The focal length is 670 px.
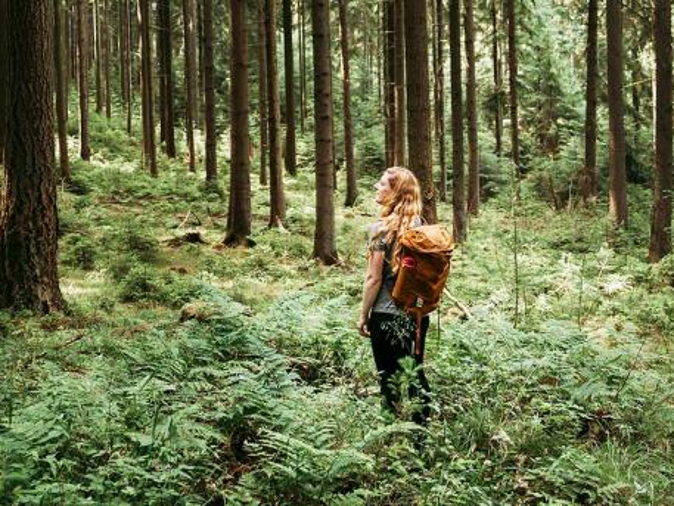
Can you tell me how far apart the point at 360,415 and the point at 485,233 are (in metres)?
15.4

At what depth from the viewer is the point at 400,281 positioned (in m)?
5.21

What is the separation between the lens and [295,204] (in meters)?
22.7

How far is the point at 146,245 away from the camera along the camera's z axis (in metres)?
14.2

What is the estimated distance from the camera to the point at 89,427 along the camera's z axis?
4.61 metres

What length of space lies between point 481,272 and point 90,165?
1562cm

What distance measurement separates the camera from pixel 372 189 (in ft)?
99.6

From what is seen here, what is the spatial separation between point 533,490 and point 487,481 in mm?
350

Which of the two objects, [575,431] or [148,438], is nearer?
[148,438]

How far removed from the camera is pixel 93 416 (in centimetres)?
466

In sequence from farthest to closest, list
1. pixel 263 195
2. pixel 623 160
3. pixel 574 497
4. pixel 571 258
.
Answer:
pixel 263 195 > pixel 623 160 > pixel 571 258 > pixel 574 497

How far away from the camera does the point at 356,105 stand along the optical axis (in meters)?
40.4

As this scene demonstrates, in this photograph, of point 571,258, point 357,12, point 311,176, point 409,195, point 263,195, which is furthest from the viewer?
point 357,12

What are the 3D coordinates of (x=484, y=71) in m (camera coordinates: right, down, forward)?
(8.33, -10.24, 37.42)

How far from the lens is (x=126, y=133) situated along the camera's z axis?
107 ft

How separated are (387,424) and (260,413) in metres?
0.98

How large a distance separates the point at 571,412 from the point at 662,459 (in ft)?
2.86

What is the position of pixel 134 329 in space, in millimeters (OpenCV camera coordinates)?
(-2434, 927, 8279)

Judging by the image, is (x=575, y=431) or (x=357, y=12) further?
(x=357, y=12)

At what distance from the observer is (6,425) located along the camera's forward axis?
4.39 m

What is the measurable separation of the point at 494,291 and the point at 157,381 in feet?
24.3

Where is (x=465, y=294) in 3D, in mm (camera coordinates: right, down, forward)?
(2265, 729, 11717)

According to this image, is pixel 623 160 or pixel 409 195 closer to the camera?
pixel 409 195
